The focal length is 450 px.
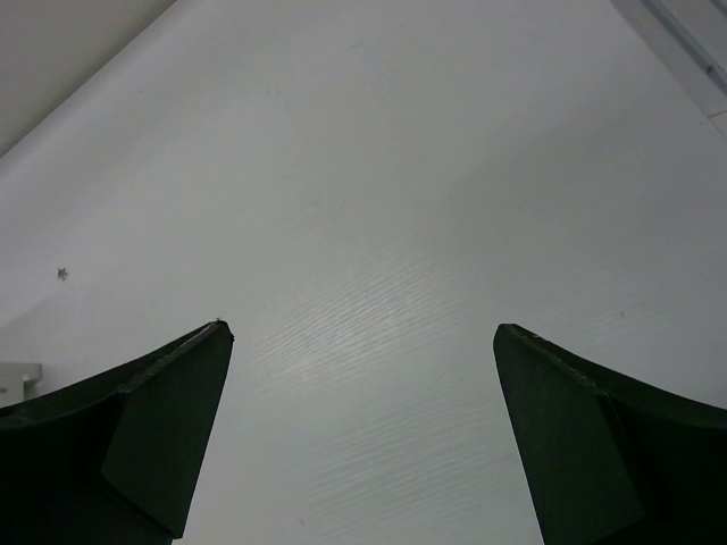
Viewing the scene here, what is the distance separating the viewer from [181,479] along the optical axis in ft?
0.37

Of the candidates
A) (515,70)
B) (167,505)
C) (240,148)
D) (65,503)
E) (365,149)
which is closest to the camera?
(65,503)

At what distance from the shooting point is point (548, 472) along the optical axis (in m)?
0.10

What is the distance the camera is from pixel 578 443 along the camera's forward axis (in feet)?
0.29

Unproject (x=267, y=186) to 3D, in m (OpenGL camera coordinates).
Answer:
(-0.086, 0.079, -0.420)

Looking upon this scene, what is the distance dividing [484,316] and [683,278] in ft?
0.39

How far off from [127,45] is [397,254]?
1.586 feet

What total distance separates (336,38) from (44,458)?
1.422 feet

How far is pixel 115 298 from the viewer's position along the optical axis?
19.04 inches

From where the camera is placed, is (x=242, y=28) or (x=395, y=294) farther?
(x=242, y=28)

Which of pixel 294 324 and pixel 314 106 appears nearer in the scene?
pixel 294 324

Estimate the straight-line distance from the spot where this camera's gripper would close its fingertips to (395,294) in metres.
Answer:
0.19

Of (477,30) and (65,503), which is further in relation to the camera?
(477,30)

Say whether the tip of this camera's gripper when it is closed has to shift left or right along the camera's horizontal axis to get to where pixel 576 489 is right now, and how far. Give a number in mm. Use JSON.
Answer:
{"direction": "right", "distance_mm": 44}

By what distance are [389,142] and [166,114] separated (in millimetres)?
290

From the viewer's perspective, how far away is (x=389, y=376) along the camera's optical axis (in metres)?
0.33

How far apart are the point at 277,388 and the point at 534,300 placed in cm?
21.3

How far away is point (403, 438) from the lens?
0.32m

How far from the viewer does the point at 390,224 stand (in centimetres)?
35.5

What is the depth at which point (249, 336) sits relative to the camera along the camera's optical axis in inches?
15.52

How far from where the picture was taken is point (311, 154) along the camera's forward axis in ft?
1.33

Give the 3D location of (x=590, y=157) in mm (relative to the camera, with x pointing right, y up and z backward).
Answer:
(156, 77, -300)

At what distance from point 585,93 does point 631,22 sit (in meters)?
0.06

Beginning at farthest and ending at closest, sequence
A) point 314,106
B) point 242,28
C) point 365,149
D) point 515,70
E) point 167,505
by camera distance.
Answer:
1. point 242,28
2. point 314,106
3. point 365,149
4. point 515,70
5. point 167,505

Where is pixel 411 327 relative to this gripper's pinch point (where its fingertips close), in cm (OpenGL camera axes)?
(3.8, -2.1, -18.1)

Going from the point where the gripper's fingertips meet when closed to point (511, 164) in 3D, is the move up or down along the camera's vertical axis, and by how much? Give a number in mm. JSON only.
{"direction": "up", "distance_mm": 98}

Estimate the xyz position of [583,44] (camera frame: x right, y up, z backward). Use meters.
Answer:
(0.161, 0.162, -0.317)
